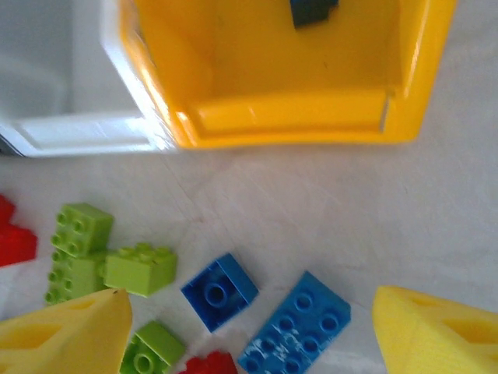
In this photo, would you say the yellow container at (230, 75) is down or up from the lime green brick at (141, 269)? up
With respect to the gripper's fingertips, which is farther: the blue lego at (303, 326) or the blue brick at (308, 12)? blue brick
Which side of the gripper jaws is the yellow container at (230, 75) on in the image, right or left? left
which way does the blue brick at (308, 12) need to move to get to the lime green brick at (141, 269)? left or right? left
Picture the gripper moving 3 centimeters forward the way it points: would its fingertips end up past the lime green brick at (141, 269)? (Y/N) N
